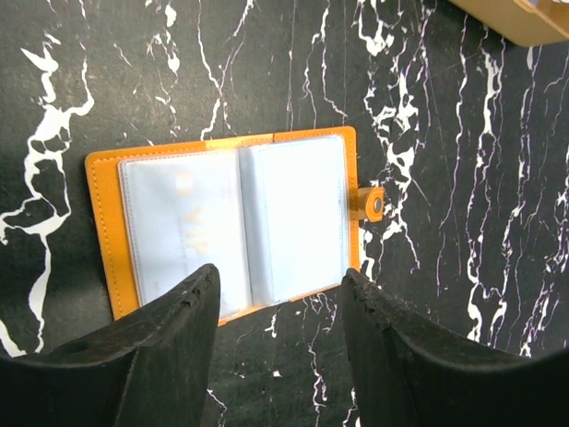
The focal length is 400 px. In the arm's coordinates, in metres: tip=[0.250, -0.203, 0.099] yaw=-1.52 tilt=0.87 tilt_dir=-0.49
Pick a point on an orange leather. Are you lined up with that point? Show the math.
Orange leather: pixel (103, 160)
Going straight down, the gripper lands at: (207, 238)
Offset right in the image ≈ -0.049 m
Offset up in the image ≈ 0.041 m
Image right, in the arm's axes = (cos(yaw), sin(yaw)) = (cos(-1.52), sin(-1.52)) = (0.051, -0.999)
Image up, in the arm's axes = (-sin(yaw), cos(yaw)) = (0.999, 0.051)
Move = offset right · image right + offset up · image up = -0.049 · (0.051, -0.999) + 0.041 · (0.999, 0.051) = (0.038, 0.051) m
New position = tip + move = (0.250, -0.203) + (0.038, 0.051) = (0.288, -0.152) m
Length of the move = √(0.038² + 0.051²) = 0.064 m
Lined up (within 0.02 m)? 0.064 ≥ 0.02, so no
